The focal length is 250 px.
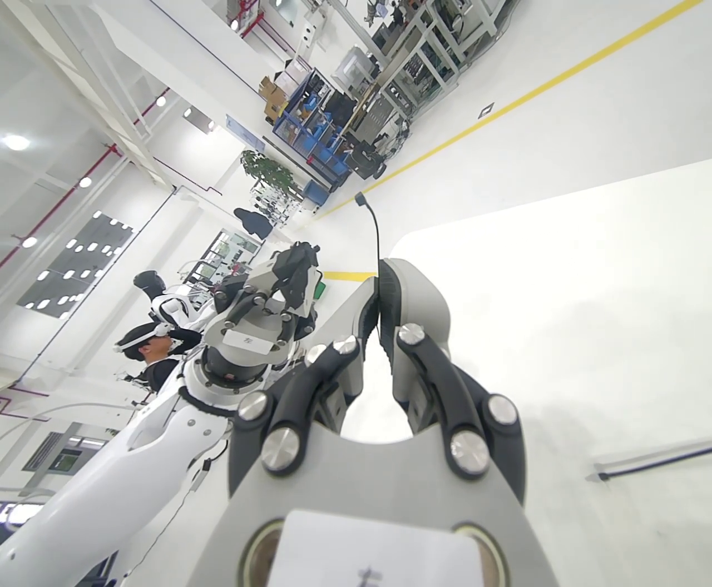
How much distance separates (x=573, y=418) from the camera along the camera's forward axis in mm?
204

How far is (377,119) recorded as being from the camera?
381.0 cm

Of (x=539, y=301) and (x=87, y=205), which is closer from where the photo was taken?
(x=539, y=301)

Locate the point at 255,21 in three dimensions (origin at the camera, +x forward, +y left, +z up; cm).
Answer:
(515.6, 253.2, 525.0)

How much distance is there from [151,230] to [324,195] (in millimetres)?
3910

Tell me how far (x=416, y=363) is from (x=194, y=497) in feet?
11.66

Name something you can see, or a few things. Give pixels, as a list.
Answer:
- thin black zip tie (377, 239)

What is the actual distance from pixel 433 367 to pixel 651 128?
1.58 m

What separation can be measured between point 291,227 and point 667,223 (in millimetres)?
6181

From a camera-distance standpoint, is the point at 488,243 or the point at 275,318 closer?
the point at 275,318

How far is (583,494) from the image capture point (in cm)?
17.8

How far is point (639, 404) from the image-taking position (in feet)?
0.59

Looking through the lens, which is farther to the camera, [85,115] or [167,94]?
[167,94]

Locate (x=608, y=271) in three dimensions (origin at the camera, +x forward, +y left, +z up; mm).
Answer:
(244, -227, 3)

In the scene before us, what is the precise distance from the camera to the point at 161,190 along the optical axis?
18.599ft

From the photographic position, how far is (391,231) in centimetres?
234.0

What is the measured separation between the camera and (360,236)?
2.87m

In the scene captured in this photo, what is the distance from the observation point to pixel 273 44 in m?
5.28
